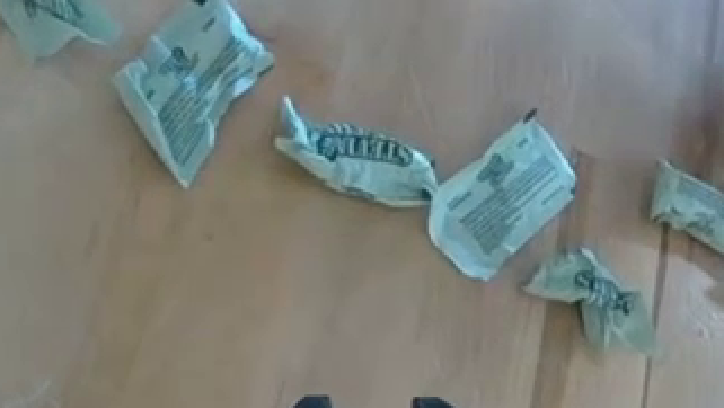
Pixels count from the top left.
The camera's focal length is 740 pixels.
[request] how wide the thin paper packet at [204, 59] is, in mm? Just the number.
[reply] 28
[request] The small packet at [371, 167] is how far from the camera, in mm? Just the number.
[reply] 212
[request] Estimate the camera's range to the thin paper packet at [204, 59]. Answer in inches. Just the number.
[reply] 8.0
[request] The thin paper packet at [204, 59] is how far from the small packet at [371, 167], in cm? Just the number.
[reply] 5.5
